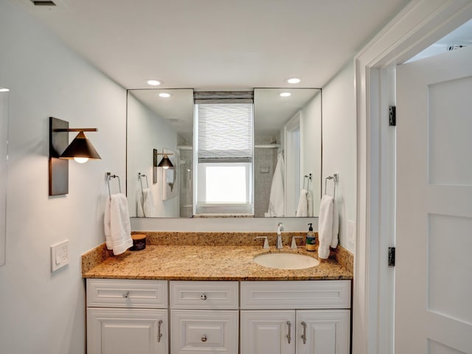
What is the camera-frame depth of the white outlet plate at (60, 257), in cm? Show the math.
Edges: (67, 239), (52, 272)
Real size across the line of sight ≈ 19.2 cm
Apparent size = √((67 - 52)² + (272 - 239)²) = 36 px
Focal length ≈ 260 px
Depth = focal length · real size / apparent size = 260 · 19.2 / 36 = 138.7 cm
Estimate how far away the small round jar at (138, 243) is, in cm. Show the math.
Edges: (138, 233), (138, 250)
Real size across the line of sight ≈ 13.8 cm
Apparent size = 250 - 233 = 17 px
Depth = focal length · real size / apparent size = 260 · 13.8 / 17 = 211.1 cm
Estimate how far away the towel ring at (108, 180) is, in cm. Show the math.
Edges: (105, 172), (110, 197)
Real size across the line of sight ≈ 19.1 cm
Apparent size = √((110 - 105)² + (197 - 172)²) = 25 px
Depth = focal length · real size / apparent size = 260 · 19.1 / 25 = 198.6 cm
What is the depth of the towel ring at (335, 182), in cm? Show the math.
Edges: (337, 174), (333, 196)
Real size across the line of sight ≈ 16.7 cm
Apparent size = √((337 - 333)² + (196 - 174)²) = 22 px
Depth = focal length · real size / apparent size = 260 · 16.7 / 22 = 197.4 cm
